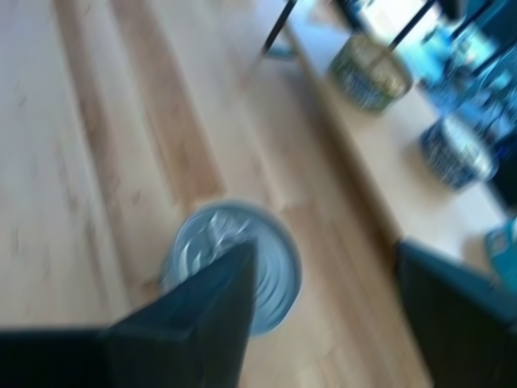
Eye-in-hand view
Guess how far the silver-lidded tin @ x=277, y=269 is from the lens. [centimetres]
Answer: 23.1
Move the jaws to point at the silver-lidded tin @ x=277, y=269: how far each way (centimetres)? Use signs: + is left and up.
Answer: (+2.4, -7.2)
